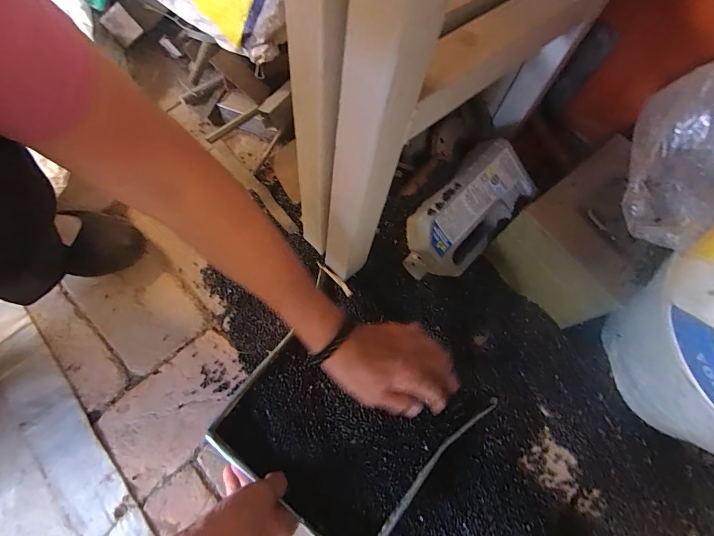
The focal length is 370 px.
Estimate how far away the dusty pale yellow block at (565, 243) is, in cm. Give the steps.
Opposite edges: (485, 257), (630, 141)
Actual size ≈ 25.1 cm
Apparent size = √((630 - 485)² + (257 - 141)²) = 186 px
Depth = focal length × actual size / apparent size = 370 × 25.1 / 186 = 49.9 cm
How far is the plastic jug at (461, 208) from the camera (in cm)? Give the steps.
Opposite edges: (518, 157), (408, 272)
Actual size ≈ 22.0 cm
Apparent size = √((518 - 408)² + (272 - 157)²) = 159 px
Depth = focal length × actual size / apparent size = 370 × 22.0 / 159 = 51.2 cm
